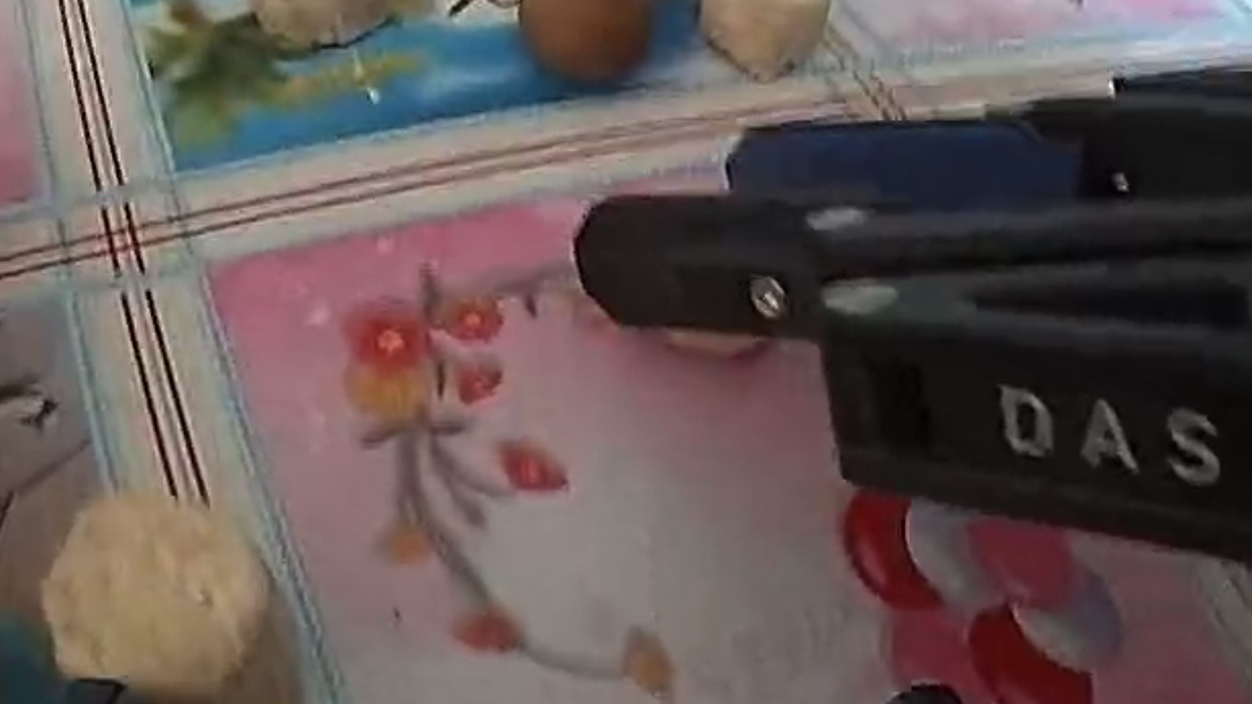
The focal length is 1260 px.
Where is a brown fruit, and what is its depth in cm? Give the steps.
Pixel: (582, 15)
Edges: (518, 13), (651, 13)
Span in the image = 651 - 518 = 133 px
True span ~ 2.4 cm
Depth = focal length * true span / span in the image = 1260 * 2.4 / 133 = 22.7 cm
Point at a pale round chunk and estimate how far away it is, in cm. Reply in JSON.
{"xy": [164, 605], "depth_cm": 12.5}
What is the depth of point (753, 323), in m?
0.15
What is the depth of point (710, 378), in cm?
18.4
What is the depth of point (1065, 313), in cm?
10.3
